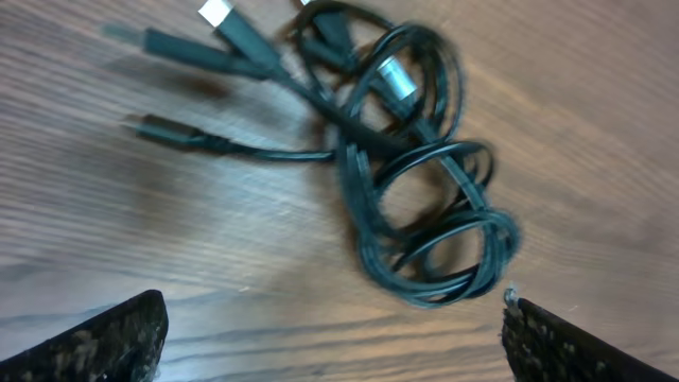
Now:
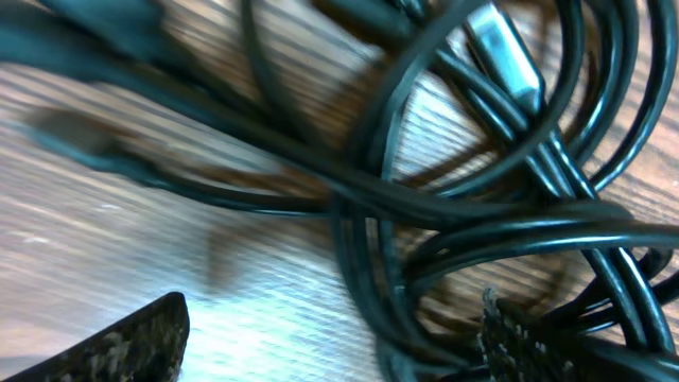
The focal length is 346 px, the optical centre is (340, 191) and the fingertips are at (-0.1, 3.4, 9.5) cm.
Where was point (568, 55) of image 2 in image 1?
[424, 78]
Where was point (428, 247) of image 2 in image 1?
[383, 169]
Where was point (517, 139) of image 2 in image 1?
[405, 121]
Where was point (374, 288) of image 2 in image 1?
[363, 190]
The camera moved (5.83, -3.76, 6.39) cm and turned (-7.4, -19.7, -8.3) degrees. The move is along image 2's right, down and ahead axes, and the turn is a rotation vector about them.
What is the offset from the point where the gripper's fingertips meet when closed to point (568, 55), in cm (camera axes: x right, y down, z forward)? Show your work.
Match in image 1: (424, 78)
Lens distortion: small
With the camera's turn undone = (424, 78) rotated by (7.4, 19.7, 8.3) degrees = (602, 27)
Parallax in x = 602 − 568 = 34 px
Pixels from centre = 602 − 340 = 262 px
Depth = (focal length × move right − pixels from centre × move ahead) / parallax = (346 × 5.83 − 262 × 6.39) / 34 = (2017.18 − 1674.18) / 34 = 343 / 34 = 10.1 cm
Right of the camera = (x − centre x) × depth / focal length = (568 − 340) × 10.1 / 346 = 6.7 cm
Down from the camera = (y − centre y) × depth / focal length = (55 − 191) × 10.1 / 346 = -4.0 cm
Offset = (right, down, depth) − fingertips = (6.7, -4.0, 10.1) − (-0.1, 3.4, 9.5) = (6.8, -7.4, 0.6) cm
Would closing now pinch that exact spot? no
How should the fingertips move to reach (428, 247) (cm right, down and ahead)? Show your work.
Match in image 1: (383, 169)
Lens distortion: small
With the camera's turn undone = (383, 169) rotated by (7.4, 19.7, 8.3) degrees = (523, 135)
Parallax in y = 135 − 247 = -112 px
Pixels from centre = 135 − 191 = -56 px
Depth = (focal length × move down − pixels from centre × move ahead) / parallax = (346 × (-3.76) − (-56) × 6.39) / (-112) = (-1300.96 − (-357.84)) / (-112) = -943.12 / (-112) = 8.4 cm
Right of the camera = (x − centre x) × depth / focal length = (428 − 340) × 8.4 / 346 = 2.1 cm
Down from the camera = (y − centre y) × depth / focal length = (247 − 191) × 8.4 / 346 = 1.4 cm
Offset = (right, down, depth) − fingertips = (2.1, 1.4, 8.4) − (-0.1, 3.4, 9.5) = (2.2, -2.0, -1.1) cm
Would closing now pinch that exact spot? no
